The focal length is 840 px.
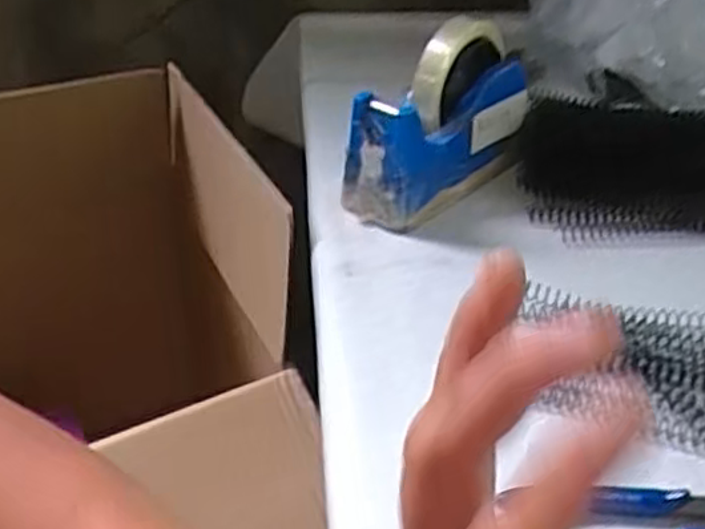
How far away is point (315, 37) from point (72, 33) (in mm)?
400

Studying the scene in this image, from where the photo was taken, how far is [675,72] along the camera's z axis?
65.3 centimetres

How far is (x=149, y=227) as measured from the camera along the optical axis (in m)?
0.811

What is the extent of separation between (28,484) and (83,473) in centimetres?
1.7

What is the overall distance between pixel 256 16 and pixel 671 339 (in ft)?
2.484

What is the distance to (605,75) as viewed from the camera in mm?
692

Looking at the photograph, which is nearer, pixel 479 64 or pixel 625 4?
pixel 479 64

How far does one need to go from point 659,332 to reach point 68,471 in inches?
13.13

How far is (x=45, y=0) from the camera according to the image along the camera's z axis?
1057 mm

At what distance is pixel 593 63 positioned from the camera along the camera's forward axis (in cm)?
70.0

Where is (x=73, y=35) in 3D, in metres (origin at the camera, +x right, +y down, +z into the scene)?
(-0.352, -0.291, 1.078)

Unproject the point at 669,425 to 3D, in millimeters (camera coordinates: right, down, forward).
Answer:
(164, 83, 424)

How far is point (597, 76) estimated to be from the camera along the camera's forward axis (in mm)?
698

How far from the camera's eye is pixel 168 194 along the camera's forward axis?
77.9 cm

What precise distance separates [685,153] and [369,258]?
0.293 metres

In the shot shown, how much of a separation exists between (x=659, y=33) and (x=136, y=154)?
45.4 centimetres

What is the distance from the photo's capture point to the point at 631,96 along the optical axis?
2.238 ft

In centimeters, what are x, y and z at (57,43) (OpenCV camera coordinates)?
(-36.9, -27.9, 107.2)

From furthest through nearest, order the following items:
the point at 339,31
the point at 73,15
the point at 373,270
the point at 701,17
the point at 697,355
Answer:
the point at 73,15
the point at 339,31
the point at 701,17
the point at 373,270
the point at 697,355

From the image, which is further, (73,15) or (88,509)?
(73,15)

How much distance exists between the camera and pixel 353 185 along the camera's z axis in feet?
1.901

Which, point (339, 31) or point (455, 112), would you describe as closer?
point (455, 112)

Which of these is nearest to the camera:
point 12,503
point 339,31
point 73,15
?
point 12,503
